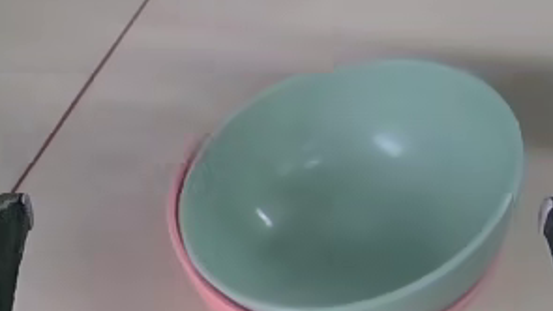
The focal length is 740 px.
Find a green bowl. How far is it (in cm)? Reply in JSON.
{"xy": [349, 201], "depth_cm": 31.8}
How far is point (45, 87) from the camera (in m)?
0.40
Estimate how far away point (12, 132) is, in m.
0.38
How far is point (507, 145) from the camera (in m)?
0.26
